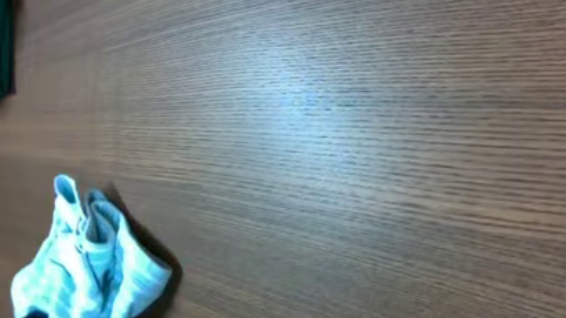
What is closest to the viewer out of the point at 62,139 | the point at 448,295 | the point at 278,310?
the point at 448,295

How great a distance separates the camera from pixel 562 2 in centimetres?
17.4

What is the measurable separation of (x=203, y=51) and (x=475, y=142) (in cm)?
18.6

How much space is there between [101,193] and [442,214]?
0.920ft

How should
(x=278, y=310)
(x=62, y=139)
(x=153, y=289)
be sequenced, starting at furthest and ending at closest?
1. (x=62, y=139)
2. (x=153, y=289)
3. (x=278, y=310)

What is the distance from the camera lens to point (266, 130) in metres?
0.262

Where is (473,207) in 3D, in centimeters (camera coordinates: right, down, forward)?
(8.0, 2.1, 18.9)

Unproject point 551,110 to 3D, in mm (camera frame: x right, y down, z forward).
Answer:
(103, -18, 174)

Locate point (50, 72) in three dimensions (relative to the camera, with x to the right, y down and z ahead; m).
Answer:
(-0.230, -0.086, 0.440)

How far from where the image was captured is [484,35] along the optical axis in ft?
0.627

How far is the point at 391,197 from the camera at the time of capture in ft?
0.696

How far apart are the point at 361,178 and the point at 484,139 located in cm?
5.9

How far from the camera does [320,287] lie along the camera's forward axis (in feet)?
0.767

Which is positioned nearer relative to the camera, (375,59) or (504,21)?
(504,21)

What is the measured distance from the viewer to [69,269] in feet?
1.056

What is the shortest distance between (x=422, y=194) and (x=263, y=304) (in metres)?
0.115

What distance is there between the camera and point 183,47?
1.028 ft

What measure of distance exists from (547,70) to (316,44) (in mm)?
112

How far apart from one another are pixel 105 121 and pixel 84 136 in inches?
1.40

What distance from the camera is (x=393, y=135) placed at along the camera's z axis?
0.701ft

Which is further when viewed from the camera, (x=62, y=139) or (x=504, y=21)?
(x=62, y=139)

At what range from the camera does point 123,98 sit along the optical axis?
358 millimetres

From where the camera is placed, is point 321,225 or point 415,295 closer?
point 415,295
